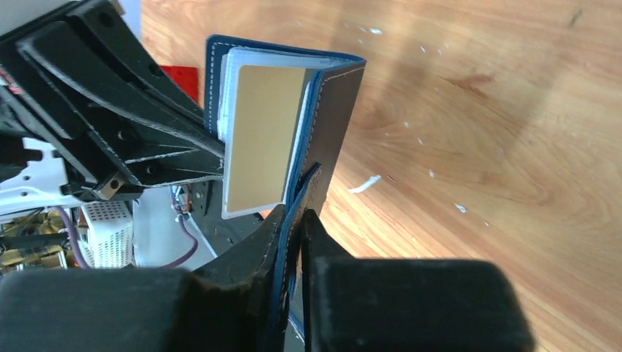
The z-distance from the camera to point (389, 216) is 22.3 cm.
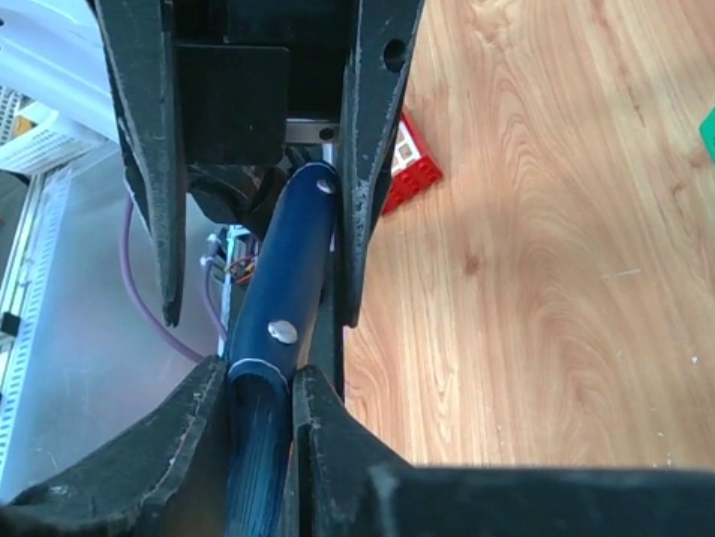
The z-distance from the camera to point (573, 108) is 51.2 cm.
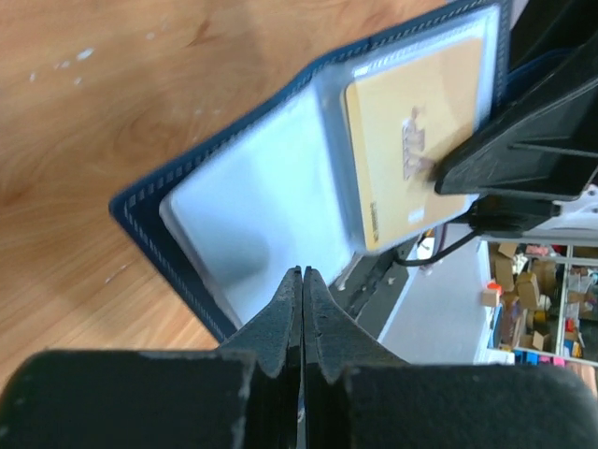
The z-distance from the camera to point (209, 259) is 13.5 cm.
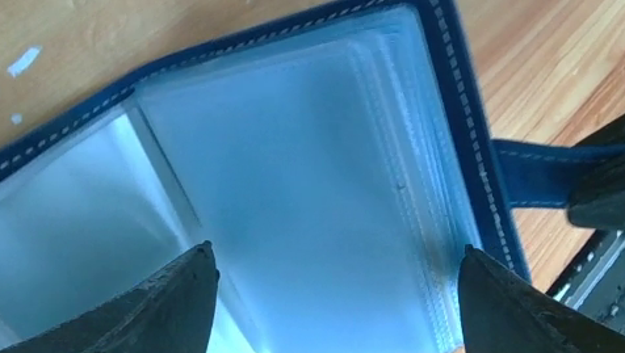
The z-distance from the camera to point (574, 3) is 23.8 cm.
